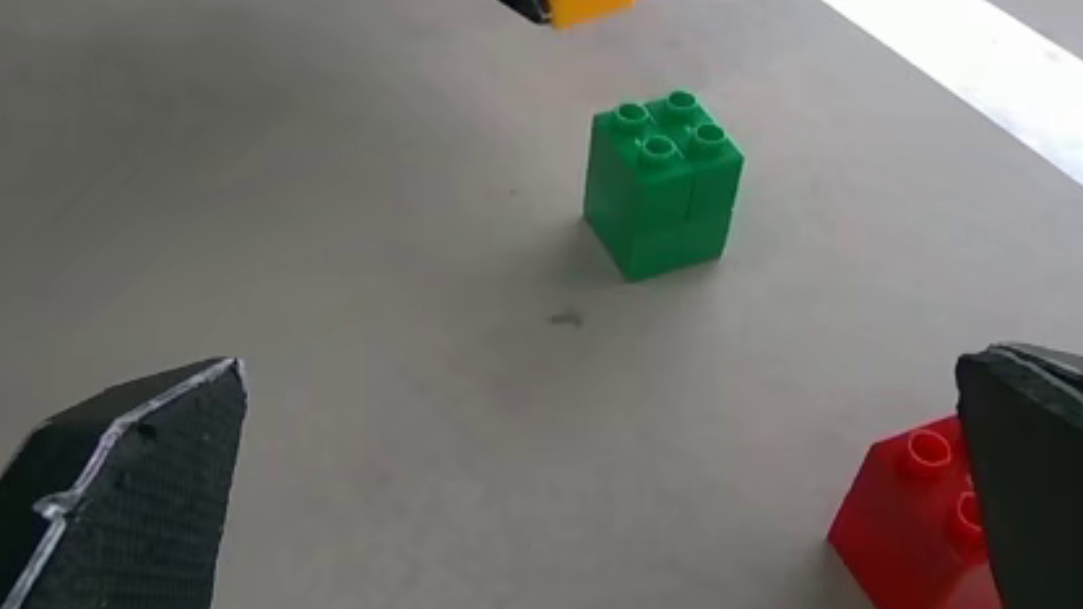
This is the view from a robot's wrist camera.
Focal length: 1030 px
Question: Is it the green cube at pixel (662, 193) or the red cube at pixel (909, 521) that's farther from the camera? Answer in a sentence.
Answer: For the green cube at pixel (662, 193) versus the red cube at pixel (909, 521), the deeper object is the green cube.

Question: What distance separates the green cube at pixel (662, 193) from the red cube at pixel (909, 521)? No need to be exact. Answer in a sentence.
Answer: The red cube at pixel (909, 521) lies at a distance from the green cube at pixel (662, 193) of about 0.10 m.

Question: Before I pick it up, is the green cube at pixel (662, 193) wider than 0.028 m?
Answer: Yes.

